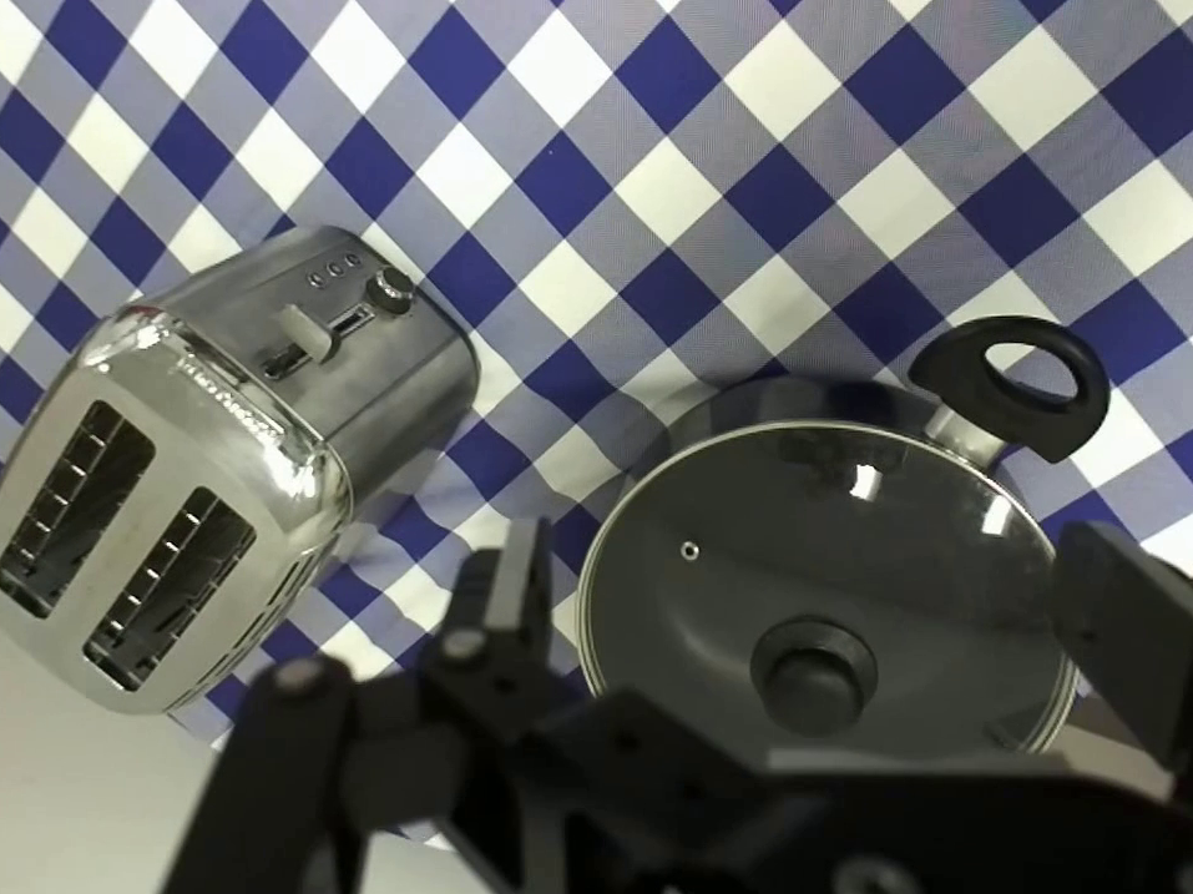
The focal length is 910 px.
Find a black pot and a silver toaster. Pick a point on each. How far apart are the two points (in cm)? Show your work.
Black pot: at (815, 575), depth ≈ 45.0 cm
Silver toaster: at (244, 419), depth ≈ 40.5 cm
Difference across the image ≈ 27.2 cm
Depth difference = 45.0 - 40.5 = 4.5 cm
Straight-line distance = sqrt(difference across the image^2 + depth difference^2) = sqrt(27.2^2 + 4.5^2) = 27.6 cm
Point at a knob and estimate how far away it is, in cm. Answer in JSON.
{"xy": [389, 291], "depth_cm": 51.8}
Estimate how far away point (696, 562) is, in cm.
46.7
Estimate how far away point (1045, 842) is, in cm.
8.7
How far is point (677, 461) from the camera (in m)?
0.446
